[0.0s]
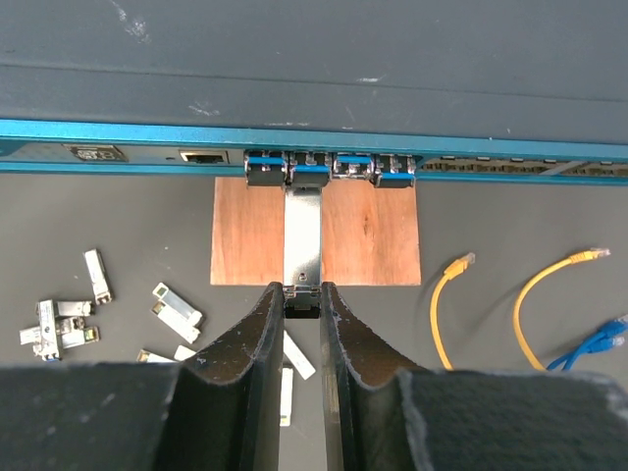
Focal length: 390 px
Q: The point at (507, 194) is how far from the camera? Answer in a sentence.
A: The z-distance from the camera to the point at (507, 194) is 45.3 cm.
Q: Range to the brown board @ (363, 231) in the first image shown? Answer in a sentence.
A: The range from the camera to the brown board @ (363, 231) in the first image shown is 41.7 cm.
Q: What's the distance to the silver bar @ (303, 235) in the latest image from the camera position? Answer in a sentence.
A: The silver bar @ (303, 235) in the latest image appears at a camera distance of 13.6 cm.
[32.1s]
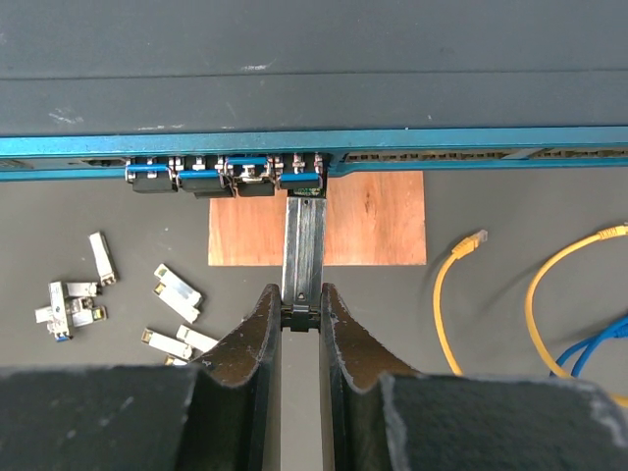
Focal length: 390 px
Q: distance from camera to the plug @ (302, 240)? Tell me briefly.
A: The plug @ (302, 240) appears at a camera distance of 13.2 cm.
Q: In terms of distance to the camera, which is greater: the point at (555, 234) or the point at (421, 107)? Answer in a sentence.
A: Between the point at (421, 107) and the point at (555, 234), the one that lies farther from the camera is the point at (555, 234).
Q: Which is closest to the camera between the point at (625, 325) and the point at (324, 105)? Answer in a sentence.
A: Depth-wise, of the point at (625, 325) and the point at (324, 105), the nearer is the point at (324, 105).
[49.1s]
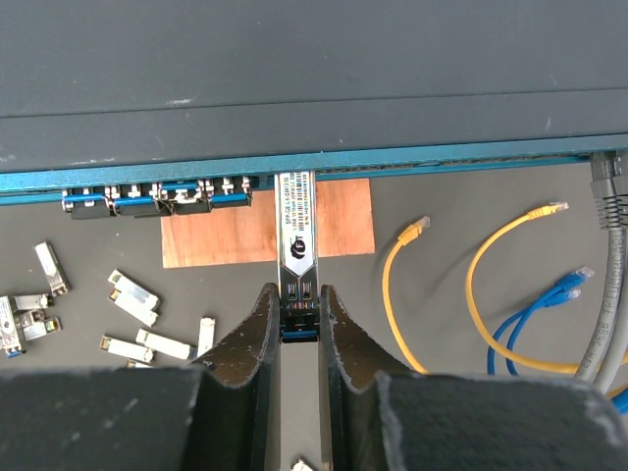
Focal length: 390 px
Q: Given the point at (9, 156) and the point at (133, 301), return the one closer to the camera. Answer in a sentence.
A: From the camera's viewpoint, the closer of the point at (9, 156) and the point at (133, 301) is the point at (9, 156).
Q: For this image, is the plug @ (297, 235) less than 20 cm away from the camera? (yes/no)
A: Yes.
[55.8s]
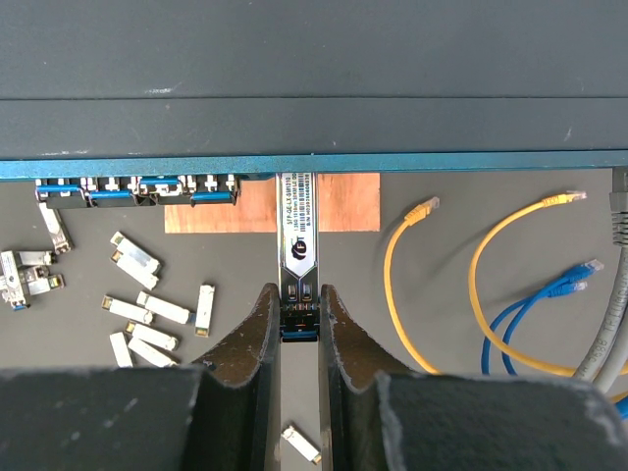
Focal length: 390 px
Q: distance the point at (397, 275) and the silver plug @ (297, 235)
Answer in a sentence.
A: The real-world distance between the point at (397, 275) and the silver plug @ (297, 235) is approximately 30.3 cm.
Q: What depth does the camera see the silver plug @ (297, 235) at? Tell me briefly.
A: The silver plug @ (297, 235) is at a depth of 13.1 cm.
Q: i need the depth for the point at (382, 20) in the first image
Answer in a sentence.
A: The camera is separated from the point at (382, 20) in the first image by 12.5 cm.
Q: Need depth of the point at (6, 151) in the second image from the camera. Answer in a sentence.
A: The camera sees the point at (6, 151) in the second image at a depth of 10.1 cm.
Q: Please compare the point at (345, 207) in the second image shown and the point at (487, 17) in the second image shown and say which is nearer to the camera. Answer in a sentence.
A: Between the point at (345, 207) in the second image shown and the point at (487, 17) in the second image shown, the lens is nearest to the point at (487, 17) in the second image shown.
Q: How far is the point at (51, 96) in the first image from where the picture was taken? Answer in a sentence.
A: The estimated depth of the point at (51, 96) in the first image from the camera is 10.7 cm.
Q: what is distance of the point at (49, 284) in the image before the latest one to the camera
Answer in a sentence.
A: The point at (49, 284) in the image before the latest one has a depth from the camera of 38.4 cm.
